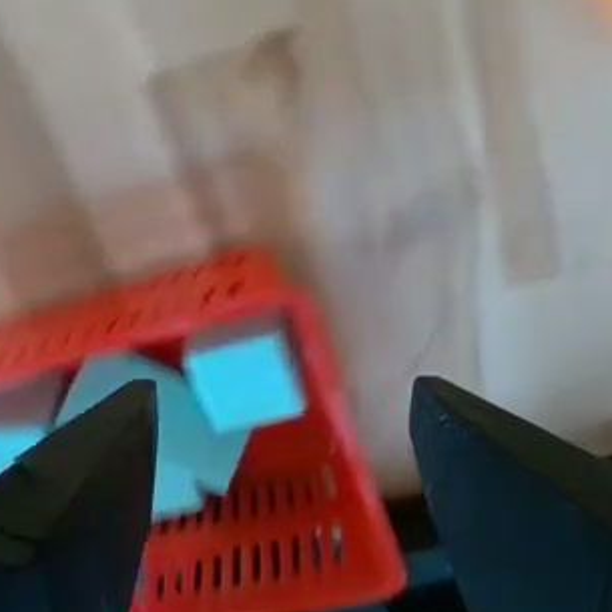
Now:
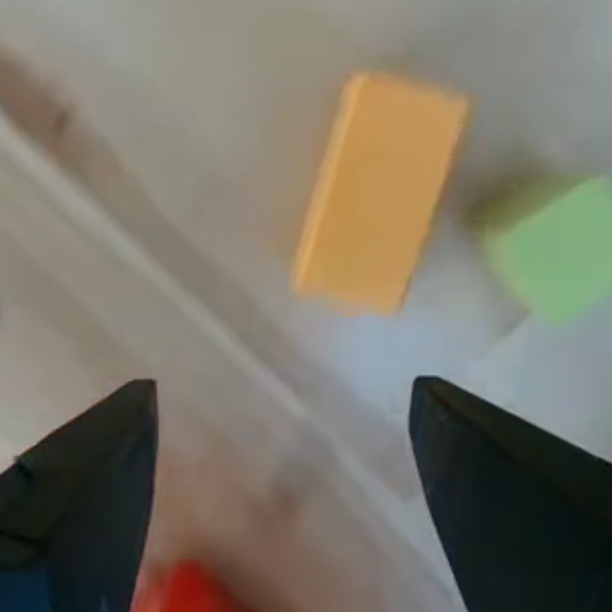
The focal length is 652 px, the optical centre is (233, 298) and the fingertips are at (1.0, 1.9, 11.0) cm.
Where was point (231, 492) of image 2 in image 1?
[353, 200]
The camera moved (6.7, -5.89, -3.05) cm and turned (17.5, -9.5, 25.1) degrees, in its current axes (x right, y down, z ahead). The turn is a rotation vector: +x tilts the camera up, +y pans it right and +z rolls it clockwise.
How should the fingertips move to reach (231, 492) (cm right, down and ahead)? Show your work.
In image 1: (353, 200)
Lens distortion: small
With the camera's turn undone = (353, 200) rotated by (-17.5, 9.5, -25.1) degrees = (453, 327)
Shift in x = 453 - 231 = 222 px
Pixels from centre = 453 - 233 = 220 px
Depth = (focal length × move right - pixels from centre × move ahead) / shift = (652 × 6.7 - 220 × (-3.05)) / 222 = (4368.4 - (-671)) / 222 = 5039.4 / 222 = 22.7 cm
Right of the camera = (x - centre x) × depth / focal length = (231 - 233) × 22.7 / 652 = -0.1 cm
Down from the camera = (y - centre y) × depth / focal length = (492 - 298) × 22.7 / 652 = 6.8 cm
Offset = (right, down, depth) - fingertips = (-0.1, 6.8, 22.7) - (1.0, 1.9, 11.0) = (-1.1, 4.9, 11.7) cm
Would the fingertips close on that exact spot? no
